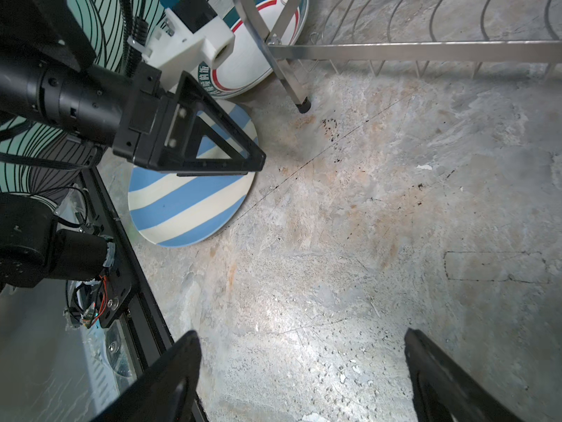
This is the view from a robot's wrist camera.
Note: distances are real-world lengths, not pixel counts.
Q: Kindly provide the distance between the spot at (270, 93) and the spot at (360, 261). Roughly is fine. Spell it out.
A: Twenty-four centimetres
Q: Kindly provide the distance between the spot at (329, 157) and the spot at (401, 400). Roughly is fine. Spell it out.
A: Nineteen centimetres
Q: Kindly provide the distance between the spot at (59, 118) and the spot at (423, 396). Roughly is fine. Spell it out.
A: Twenty-seven centimetres
